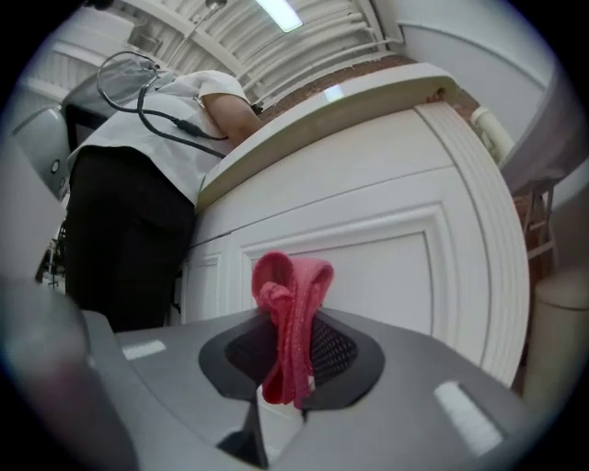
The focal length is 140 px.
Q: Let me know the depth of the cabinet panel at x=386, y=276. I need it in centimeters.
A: 9.8 cm
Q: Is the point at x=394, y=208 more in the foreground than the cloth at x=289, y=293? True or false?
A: false
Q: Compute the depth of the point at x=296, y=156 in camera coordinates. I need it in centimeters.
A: 17.6 cm
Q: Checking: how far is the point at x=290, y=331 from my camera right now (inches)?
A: 2.6 in
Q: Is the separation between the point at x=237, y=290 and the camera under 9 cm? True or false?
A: false
